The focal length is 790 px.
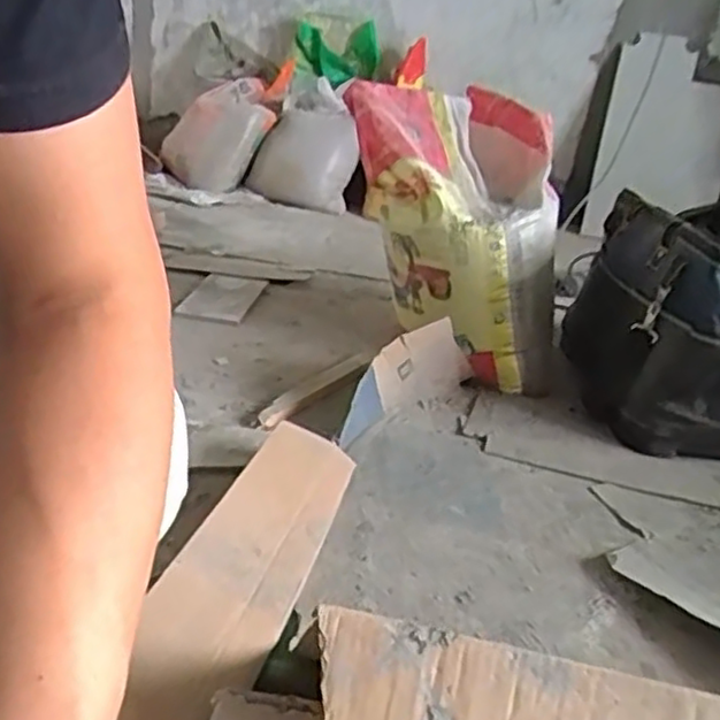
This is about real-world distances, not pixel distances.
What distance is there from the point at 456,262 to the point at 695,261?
1.132ft

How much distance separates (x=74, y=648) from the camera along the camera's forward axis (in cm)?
27.1

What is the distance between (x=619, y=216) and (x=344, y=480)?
730 mm

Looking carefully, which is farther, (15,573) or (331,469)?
(331,469)

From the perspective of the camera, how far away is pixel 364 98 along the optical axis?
1.404m

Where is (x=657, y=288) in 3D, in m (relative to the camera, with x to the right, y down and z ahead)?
(0.428, -0.103, 1.177)

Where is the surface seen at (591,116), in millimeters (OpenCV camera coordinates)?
(751, -790, 2663)

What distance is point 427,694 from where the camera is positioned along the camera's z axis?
0.430 m

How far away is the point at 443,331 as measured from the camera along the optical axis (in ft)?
3.954

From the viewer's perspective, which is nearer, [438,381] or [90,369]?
[90,369]

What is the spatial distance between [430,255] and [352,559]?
0.584 metres

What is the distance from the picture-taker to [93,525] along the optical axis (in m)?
0.295

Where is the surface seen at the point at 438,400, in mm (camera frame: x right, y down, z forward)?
(121, 64, 1232)

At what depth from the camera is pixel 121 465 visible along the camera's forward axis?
0.311 metres

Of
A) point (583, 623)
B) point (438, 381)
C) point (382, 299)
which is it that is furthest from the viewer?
point (382, 299)

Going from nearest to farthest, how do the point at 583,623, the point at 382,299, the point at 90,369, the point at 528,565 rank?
the point at 90,369
the point at 583,623
the point at 528,565
the point at 382,299

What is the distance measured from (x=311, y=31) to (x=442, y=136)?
62.51 inches

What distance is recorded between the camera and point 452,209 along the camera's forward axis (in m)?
1.266

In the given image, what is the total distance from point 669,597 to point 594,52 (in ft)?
7.220

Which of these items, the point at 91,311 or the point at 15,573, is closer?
the point at 15,573

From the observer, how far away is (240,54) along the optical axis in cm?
276.6

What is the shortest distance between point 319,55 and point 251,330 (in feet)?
5.377

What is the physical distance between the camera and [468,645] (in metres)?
0.440
